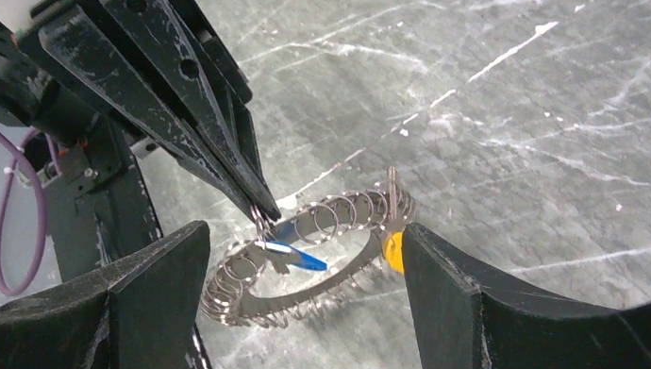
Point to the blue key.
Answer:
(304, 259)

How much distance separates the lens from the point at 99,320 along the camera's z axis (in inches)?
2.97

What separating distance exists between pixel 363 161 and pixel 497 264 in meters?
0.144

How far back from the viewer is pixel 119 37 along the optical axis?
17.2cm

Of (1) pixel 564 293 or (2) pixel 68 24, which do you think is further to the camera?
(1) pixel 564 293

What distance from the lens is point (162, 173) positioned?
1.455 feet

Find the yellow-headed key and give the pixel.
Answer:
(393,248)

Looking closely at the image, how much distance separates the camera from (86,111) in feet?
1.529

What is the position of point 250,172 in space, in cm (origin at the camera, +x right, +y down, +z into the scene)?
(-3.6, -0.6, 19.4)

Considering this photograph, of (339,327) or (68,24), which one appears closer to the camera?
(68,24)

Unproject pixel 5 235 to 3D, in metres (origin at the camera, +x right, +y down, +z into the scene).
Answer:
(-0.373, 0.059, 0.468)

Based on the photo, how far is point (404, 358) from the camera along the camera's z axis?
1.030 feet

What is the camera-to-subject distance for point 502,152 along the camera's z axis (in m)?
0.350

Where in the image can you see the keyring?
[329,284]

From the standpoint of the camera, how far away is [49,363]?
62 mm

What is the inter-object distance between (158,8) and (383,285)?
25.9 centimetres

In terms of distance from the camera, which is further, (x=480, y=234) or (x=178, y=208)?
(x=178, y=208)

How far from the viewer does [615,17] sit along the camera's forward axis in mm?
366

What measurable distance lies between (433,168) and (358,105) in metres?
0.101

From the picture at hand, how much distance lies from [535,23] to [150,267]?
1.359 feet
